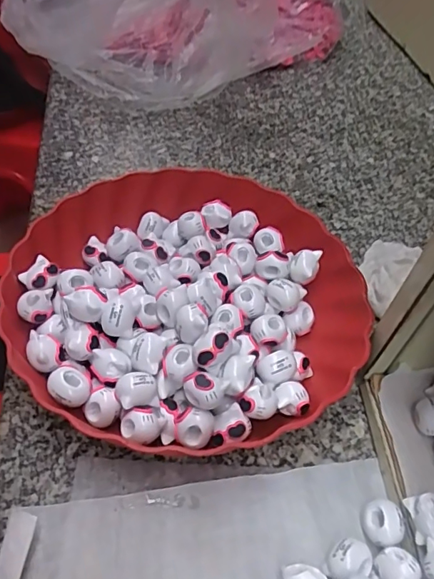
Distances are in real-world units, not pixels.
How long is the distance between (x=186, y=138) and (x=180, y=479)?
0.398 metres

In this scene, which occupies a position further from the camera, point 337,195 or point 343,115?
point 343,115

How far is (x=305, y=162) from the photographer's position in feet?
1.839

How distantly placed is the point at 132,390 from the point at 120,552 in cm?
8.9

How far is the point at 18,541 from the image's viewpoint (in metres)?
0.256

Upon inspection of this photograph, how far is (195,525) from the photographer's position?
0.280m

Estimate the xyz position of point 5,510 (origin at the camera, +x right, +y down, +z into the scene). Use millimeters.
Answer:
(-125, 130, 276)

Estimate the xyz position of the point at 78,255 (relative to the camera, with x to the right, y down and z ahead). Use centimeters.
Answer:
(-11.5, -2.7, 40.5)

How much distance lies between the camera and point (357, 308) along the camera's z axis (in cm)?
36.0

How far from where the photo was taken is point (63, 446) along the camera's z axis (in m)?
0.306

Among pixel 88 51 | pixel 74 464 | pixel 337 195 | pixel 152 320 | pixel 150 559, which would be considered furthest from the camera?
pixel 88 51

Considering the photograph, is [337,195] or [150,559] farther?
[337,195]

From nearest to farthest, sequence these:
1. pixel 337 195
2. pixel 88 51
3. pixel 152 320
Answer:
pixel 152 320 < pixel 337 195 < pixel 88 51

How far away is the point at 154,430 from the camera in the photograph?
283 mm

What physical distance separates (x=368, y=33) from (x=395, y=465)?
762mm

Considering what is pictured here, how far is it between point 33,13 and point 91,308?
1.650 ft

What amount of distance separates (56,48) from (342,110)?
36.2cm

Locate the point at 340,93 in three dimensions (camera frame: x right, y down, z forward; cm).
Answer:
(16.0, -25.6, 68.9)

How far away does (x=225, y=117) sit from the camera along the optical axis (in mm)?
617

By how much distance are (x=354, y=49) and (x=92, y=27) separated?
1.376 feet

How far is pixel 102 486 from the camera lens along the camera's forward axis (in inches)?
11.40

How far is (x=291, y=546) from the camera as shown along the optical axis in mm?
281

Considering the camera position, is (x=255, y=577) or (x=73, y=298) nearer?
(x=255, y=577)
